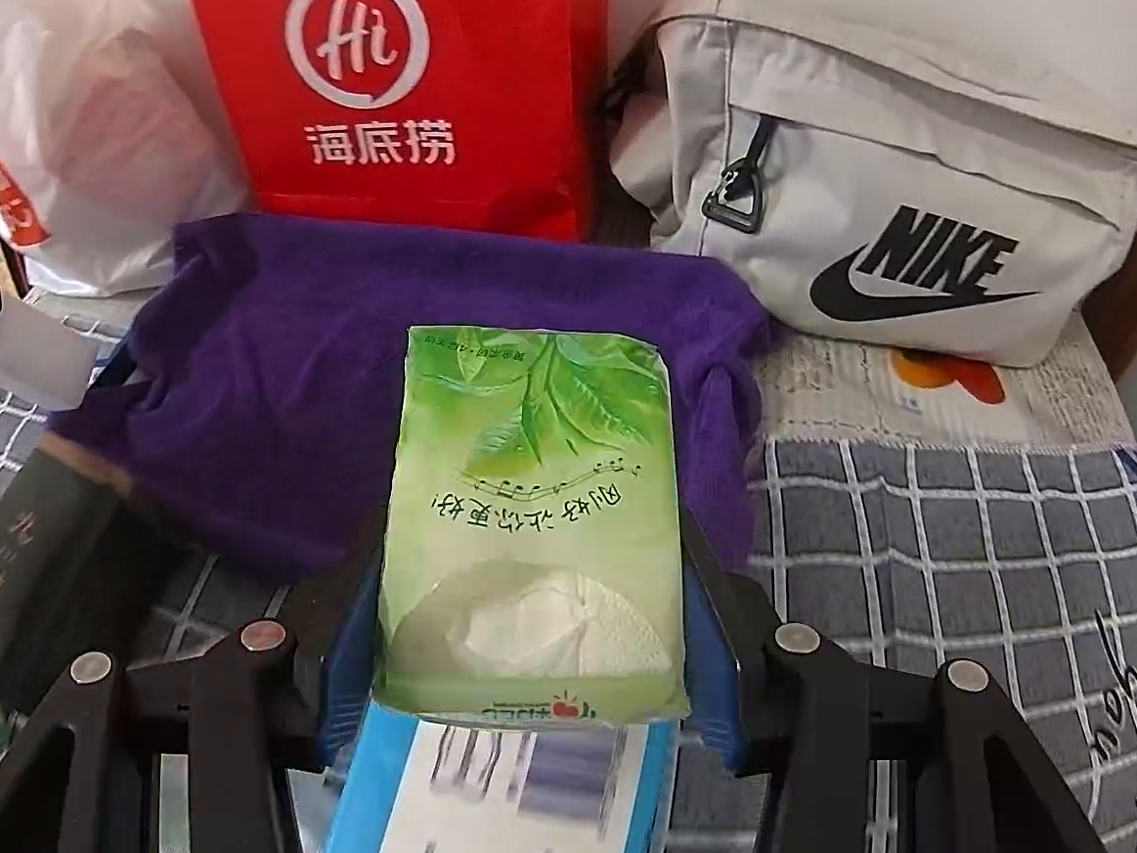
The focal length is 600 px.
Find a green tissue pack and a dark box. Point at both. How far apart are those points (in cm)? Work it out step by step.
Green tissue pack: pixel (532, 485), depth ≈ 9.8 cm
Dark box: pixel (29, 561), depth ≈ 17.4 cm
Offset in the image plane ≈ 21.6 cm
Depth offset = 17.4 - 9.8 = 7.6 cm
Distance = sqrt(offset in the image plane^2 + depth offset^2) = sqrt(21.6^2 + 7.6^2) = 22.9 cm
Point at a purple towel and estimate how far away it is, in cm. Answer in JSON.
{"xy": [284, 378], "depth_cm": 31.4}
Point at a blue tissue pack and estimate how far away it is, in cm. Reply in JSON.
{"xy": [498, 845], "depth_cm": 12.3}
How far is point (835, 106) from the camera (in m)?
0.246
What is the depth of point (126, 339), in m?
0.303
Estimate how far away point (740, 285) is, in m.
0.298
